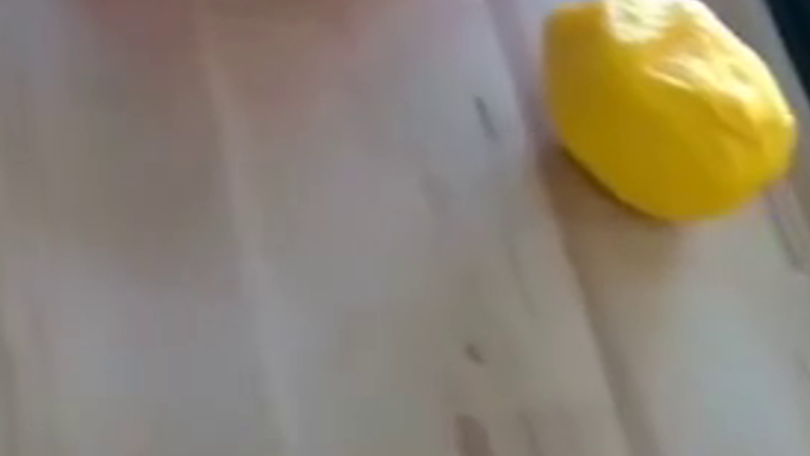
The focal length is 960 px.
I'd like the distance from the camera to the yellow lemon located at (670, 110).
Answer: It's roughly 23.1 centimetres from the lens.
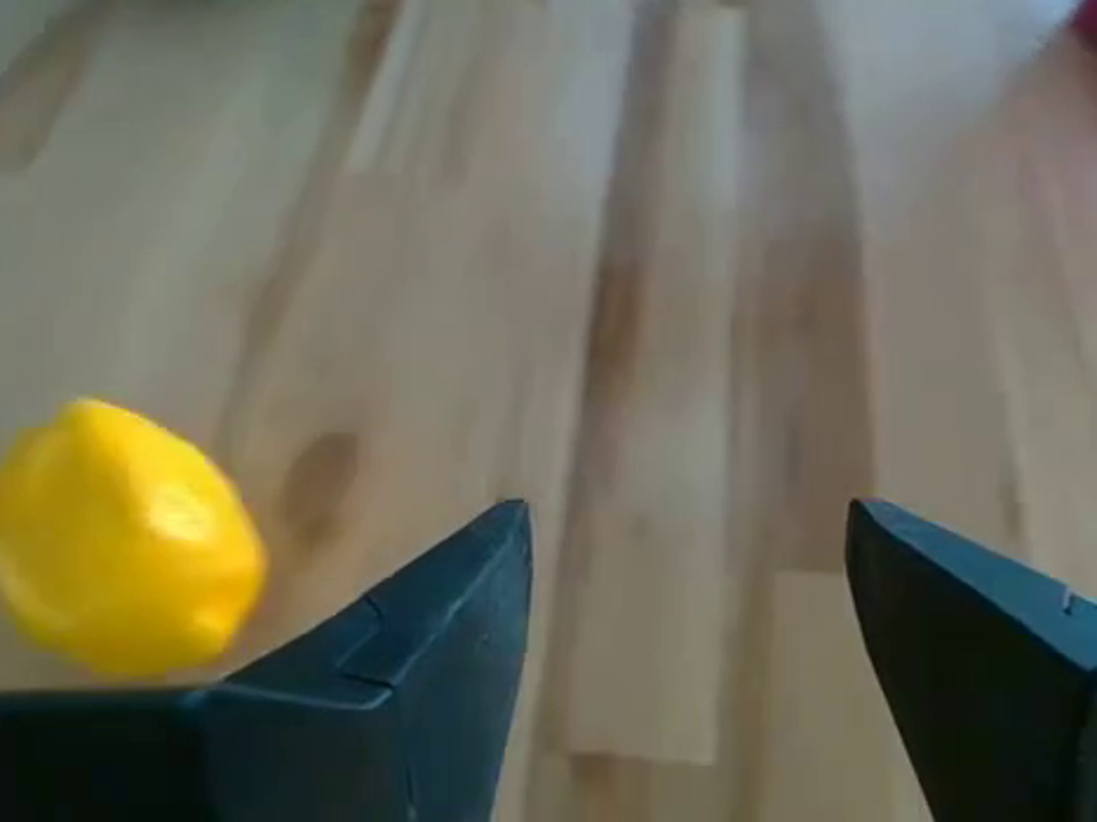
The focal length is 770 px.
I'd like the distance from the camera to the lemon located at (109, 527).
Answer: It's roughly 14.5 centimetres from the lens.
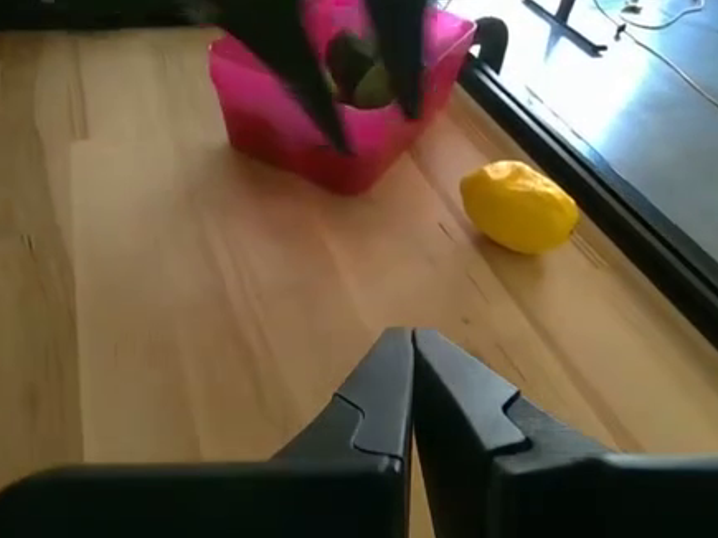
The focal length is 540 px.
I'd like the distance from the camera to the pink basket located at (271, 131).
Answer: It's roughly 34.1 centimetres from the lens.
